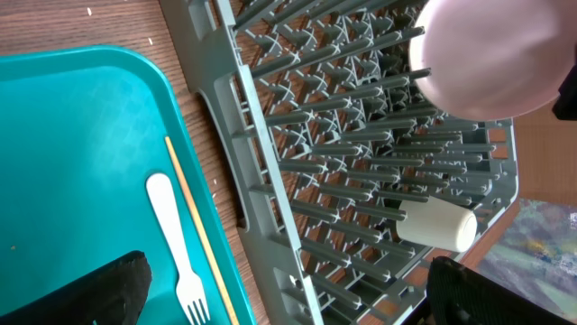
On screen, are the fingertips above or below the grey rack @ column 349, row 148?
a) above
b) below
b

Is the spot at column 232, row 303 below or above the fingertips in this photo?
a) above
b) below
b

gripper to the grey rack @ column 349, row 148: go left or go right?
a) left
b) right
b

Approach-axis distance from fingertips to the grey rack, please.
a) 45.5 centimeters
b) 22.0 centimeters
b

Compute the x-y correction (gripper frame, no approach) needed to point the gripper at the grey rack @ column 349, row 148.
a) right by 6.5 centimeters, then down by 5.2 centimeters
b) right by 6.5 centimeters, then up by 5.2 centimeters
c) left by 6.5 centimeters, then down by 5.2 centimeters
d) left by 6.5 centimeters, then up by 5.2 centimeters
a

